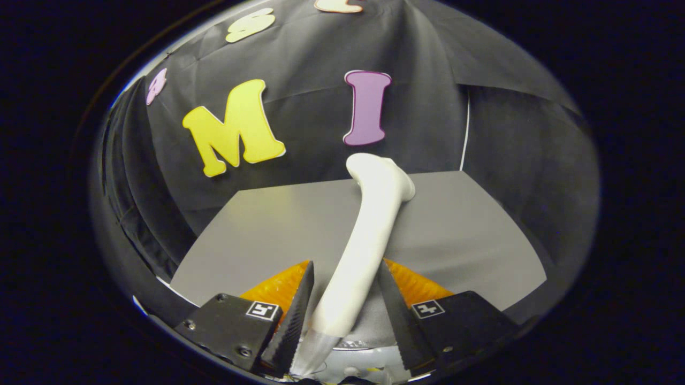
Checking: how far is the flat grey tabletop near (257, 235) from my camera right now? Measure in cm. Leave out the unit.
22.3
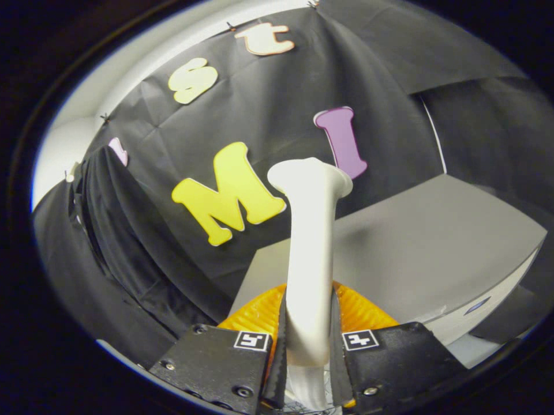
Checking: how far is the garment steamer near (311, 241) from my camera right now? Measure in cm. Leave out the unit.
13.0
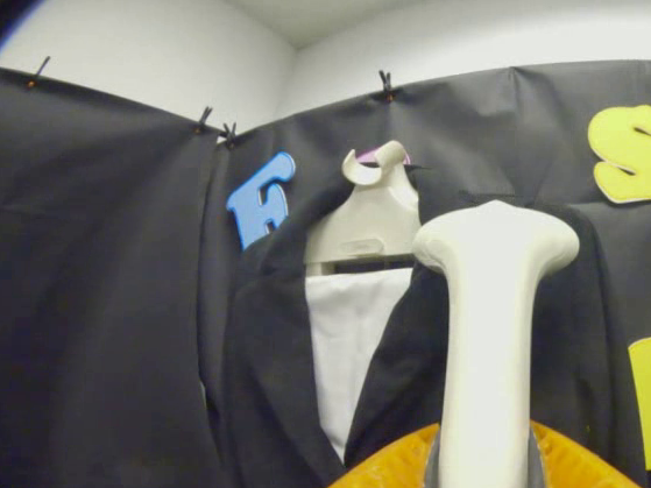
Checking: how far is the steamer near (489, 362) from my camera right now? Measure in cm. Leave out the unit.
11.2
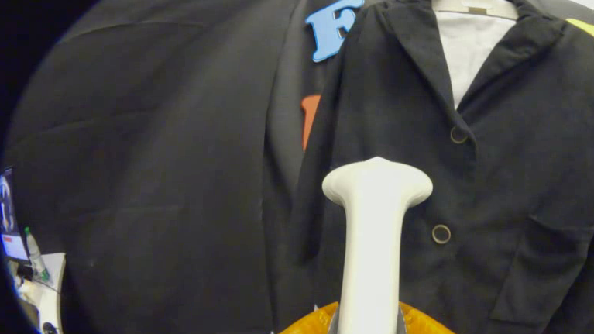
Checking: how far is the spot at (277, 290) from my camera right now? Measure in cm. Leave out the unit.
105.9
